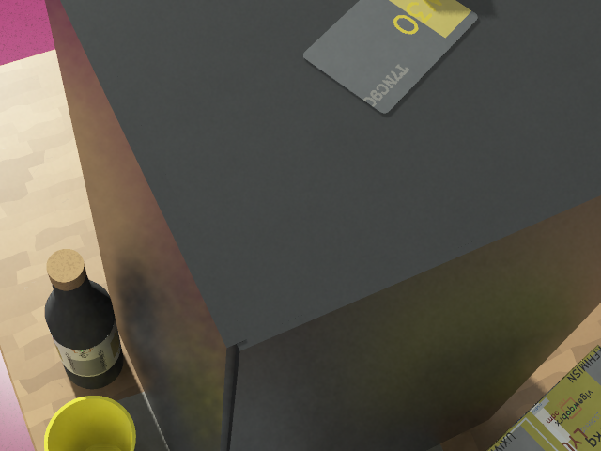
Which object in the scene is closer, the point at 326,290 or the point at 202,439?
the point at 326,290

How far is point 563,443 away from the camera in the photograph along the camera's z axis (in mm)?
744

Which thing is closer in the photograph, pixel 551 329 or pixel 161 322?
pixel 161 322

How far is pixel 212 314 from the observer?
0.41 meters

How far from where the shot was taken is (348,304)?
0.42 metres

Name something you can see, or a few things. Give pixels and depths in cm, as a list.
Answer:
- bottle (82, 322): 81.6 cm

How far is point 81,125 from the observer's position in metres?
0.60

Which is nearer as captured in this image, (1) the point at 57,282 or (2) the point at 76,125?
(2) the point at 76,125

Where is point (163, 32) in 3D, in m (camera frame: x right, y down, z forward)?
(-0.069, -0.098, 0.477)

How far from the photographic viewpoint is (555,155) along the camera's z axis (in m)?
0.46

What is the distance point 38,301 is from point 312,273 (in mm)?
637

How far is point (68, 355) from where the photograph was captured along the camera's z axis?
0.87 metres

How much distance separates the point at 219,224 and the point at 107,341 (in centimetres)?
47.2

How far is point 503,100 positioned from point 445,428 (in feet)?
1.58

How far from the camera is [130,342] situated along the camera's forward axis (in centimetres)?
88.8

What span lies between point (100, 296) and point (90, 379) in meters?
0.14

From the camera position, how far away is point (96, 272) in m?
1.01

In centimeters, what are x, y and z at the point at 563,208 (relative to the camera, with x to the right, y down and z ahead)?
(12.6, -0.8, 45.0)
